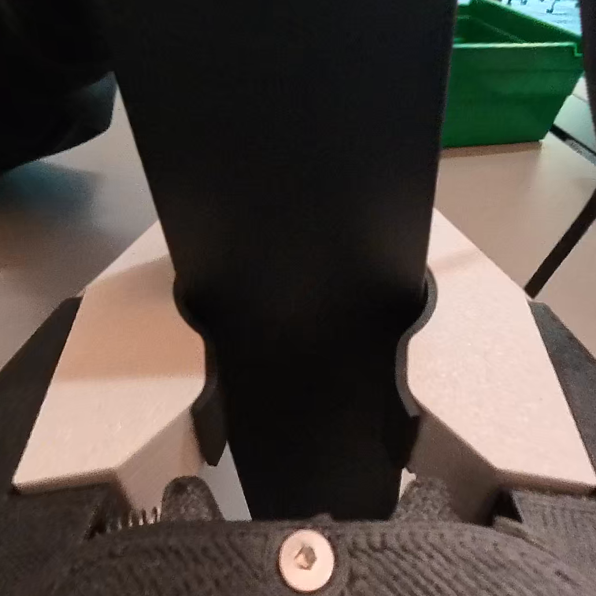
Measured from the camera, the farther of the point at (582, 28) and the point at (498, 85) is the point at (498, 85).
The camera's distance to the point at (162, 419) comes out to 7.1 centimetres.
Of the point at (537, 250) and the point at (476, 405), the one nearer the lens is the point at (476, 405).
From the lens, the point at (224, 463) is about 21.2 centimetres away.
